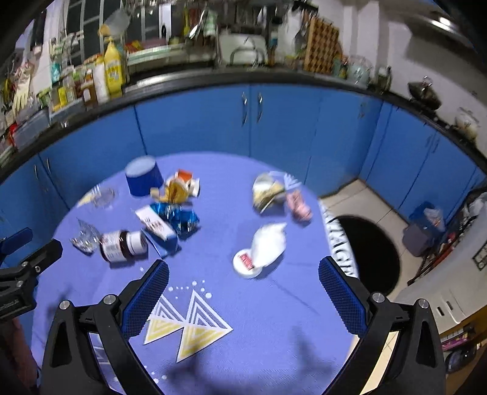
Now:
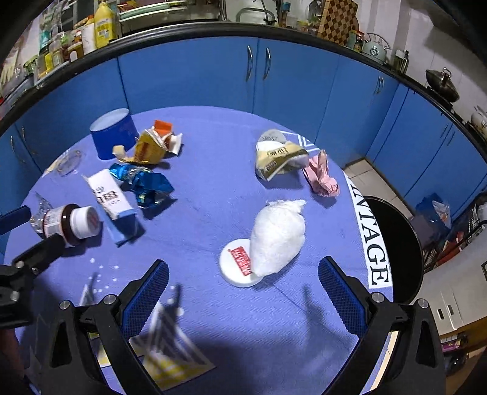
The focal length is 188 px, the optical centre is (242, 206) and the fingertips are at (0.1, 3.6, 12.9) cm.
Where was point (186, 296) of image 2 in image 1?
[212, 285]
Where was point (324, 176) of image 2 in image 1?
[299, 205]
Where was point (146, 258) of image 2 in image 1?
[184, 265]
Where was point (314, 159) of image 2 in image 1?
[293, 194]
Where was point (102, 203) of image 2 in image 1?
[152, 230]
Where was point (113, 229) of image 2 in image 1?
[158, 247]
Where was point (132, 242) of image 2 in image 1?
[172, 256]
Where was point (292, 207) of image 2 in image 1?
[277, 228]
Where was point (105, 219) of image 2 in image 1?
[152, 240]
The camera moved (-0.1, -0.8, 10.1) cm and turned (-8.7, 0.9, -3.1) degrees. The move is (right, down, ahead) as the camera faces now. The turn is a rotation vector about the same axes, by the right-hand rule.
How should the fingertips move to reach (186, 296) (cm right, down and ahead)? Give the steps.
In image 1: (212, 285)
Lens distortion: large, but it has little effect on this depth
Corrected for the turn = (212, 285) rotated by (8.7, -0.9, 3.1) degrees = (207, 252)
Shift in y = 252 - 296 = -44 px
Pixels from centre = 252 - 206 = 46 px
Depth = (focal length * move down - pixels from centre * move ahead) / shift = (188 * (-0.8) - 46 * 10.1) / (-44) = (-150.4 - 464.6) / (-44) = -615 / (-44) = 14.0 cm
Right of the camera ~ -4.8 cm
Down from the camera ~ 7.6 cm
From the fingertips = (right, down, depth) - fingertips = (-4.8, 7.6, 14.0) - (0.1, 3.6, 12.9) = (-4.9, 4.0, 1.1) cm
Is that point where the fingertips would close? no
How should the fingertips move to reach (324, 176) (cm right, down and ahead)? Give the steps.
In image 1: (299, 205)
Lens distortion: too large to triangulate
Depth ~ 19.0 cm
Right of the camera ~ 8.9 cm
Down from the camera ~ -3.3 cm
From the fingertips = (right, down, depth) - fingertips = (8.9, -3.3, 19.0) - (0.1, 3.6, 12.9) = (8.8, -6.9, 6.1) cm
Is that point where the fingertips would close? no
